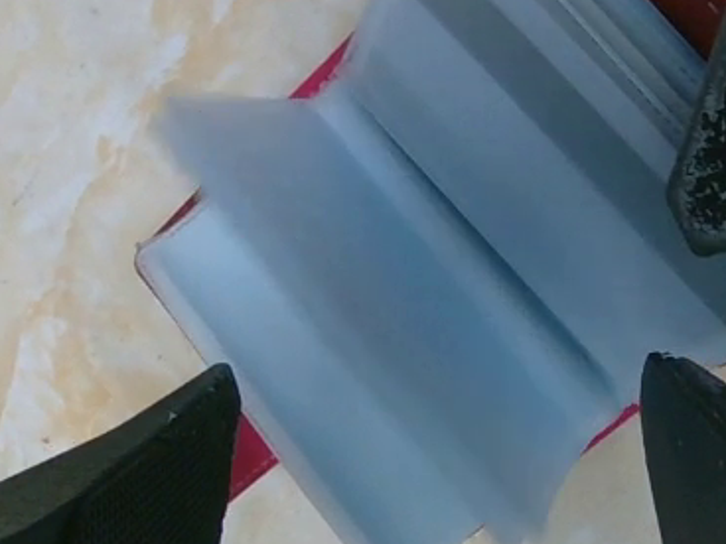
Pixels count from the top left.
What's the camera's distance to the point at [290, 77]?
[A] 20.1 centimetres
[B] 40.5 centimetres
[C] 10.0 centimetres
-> A
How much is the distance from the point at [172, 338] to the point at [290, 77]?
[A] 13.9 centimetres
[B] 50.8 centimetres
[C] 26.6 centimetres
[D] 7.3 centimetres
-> D
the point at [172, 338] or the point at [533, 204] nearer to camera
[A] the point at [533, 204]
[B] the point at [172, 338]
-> A
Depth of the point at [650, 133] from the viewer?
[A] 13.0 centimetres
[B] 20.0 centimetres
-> A
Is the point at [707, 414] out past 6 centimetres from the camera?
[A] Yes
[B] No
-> A
